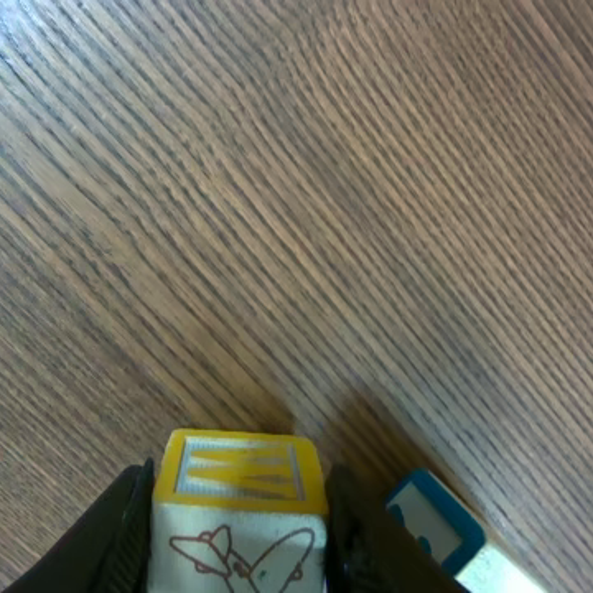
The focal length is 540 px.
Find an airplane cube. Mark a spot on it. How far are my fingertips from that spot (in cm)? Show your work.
Where the fingertips would meet: pixel (237, 491), depth ~ 9.5 cm
Airplane cube: pixel (238, 496), depth ~ 8.3 cm
Ahead = object depth - fingertip depth = 8.3 - 9.5 = -1.2 cm
Right of the fingertips ~ 0.0 cm
Down from the fingertips ~ -0.4 cm
Straight-line distance = sqrt(ahead**2 + right**2 + down**2) = sqrt((-1.2)**2 + 0.0**2 + (-0.4)**2) = 1.3 cm
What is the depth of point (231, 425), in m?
0.12
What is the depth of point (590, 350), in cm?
12.2
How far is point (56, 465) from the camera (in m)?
0.11
